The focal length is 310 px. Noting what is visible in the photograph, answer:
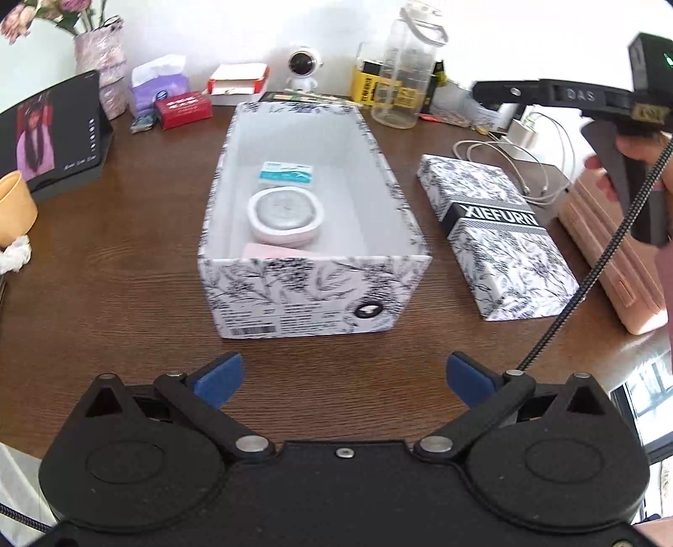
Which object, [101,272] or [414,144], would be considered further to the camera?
[414,144]

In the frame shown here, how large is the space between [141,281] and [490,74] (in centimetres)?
92.0

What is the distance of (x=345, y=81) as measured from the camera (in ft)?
2.203

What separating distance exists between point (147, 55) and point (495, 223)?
821 millimetres

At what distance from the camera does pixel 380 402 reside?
0.796 ft

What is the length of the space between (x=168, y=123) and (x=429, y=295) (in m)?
0.539

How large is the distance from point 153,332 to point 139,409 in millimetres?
213

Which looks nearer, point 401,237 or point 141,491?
point 141,491

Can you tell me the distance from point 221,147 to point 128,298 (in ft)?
0.990

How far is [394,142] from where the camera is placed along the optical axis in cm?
55.1

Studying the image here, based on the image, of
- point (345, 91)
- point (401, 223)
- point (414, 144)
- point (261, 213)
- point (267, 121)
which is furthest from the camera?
point (345, 91)

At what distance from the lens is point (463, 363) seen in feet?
0.373

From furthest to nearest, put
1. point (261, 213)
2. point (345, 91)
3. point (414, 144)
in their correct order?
point (345, 91)
point (414, 144)
point (261, 213)

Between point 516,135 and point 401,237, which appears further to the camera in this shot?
point 516,135

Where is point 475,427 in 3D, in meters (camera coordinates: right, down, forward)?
(0.031, 0.035, 0.063)

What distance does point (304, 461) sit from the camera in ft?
0.179

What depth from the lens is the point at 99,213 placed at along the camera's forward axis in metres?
0.318

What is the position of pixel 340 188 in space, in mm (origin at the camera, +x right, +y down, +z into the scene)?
(-5, -116, 406)

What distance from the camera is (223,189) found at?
265 mm

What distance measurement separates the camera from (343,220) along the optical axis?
36.7cm

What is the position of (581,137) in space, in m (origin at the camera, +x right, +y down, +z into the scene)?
(0.853, -0.499, 0.799)

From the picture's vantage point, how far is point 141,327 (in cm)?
24.3

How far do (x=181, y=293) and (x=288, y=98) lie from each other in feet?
1.774
